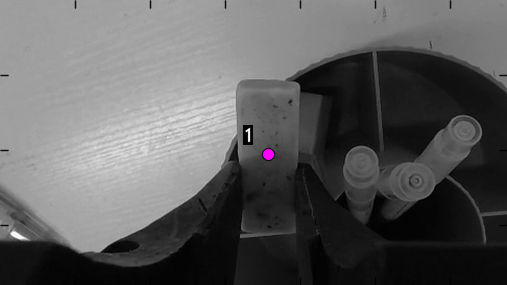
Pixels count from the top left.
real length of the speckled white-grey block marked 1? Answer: 0.055 m
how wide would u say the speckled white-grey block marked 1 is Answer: 0.020 m
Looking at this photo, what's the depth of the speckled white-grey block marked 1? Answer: 0.139 m
